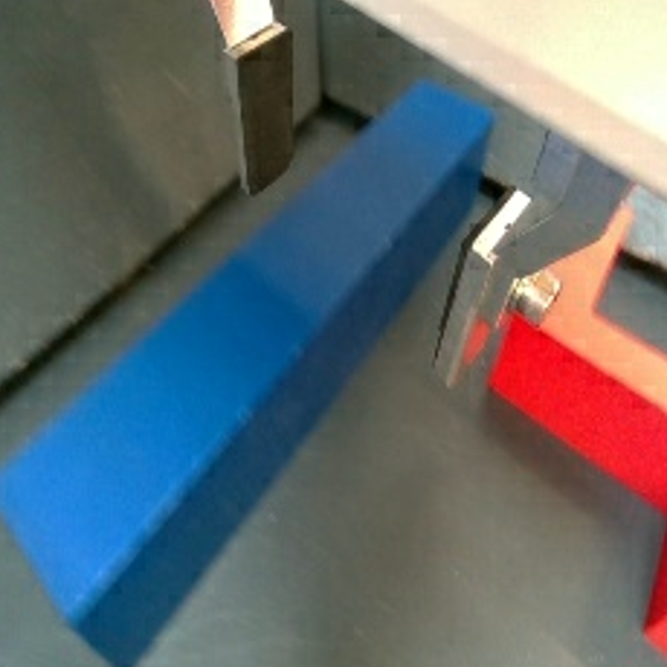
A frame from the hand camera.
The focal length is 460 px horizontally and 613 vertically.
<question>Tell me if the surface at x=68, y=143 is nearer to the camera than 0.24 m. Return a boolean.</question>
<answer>true</answer>
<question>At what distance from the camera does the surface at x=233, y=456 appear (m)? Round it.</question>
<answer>0.12 m</answer>
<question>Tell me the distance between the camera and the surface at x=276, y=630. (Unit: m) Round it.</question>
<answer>0.12 m</answer>
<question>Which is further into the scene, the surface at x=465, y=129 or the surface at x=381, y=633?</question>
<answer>the surface at x=465, y=129</answer>
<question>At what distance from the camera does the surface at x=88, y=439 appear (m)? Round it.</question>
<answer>0.11 m</answer>
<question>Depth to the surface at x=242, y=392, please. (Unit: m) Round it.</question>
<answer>0.12 m</answer>
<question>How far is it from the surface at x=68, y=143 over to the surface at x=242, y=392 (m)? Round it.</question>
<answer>0.11 m</answer>
